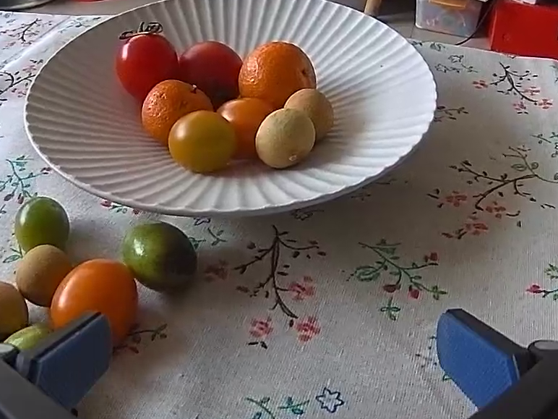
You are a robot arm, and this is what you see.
further back: the yellow-orange tomato seen at (102, 286) or the plate ... the plate
the small tan round fruit seen at (283, 139) - width ... 1.1 inches
measured distance the plate seen at (82, 122) to the yellow-orange tomato seen at (102, 286) ... 4.1 inches
closer: the green oval fruit seen at (159, 253) or the small tan round fruit seen at (283, 139) ... the green oval fruit
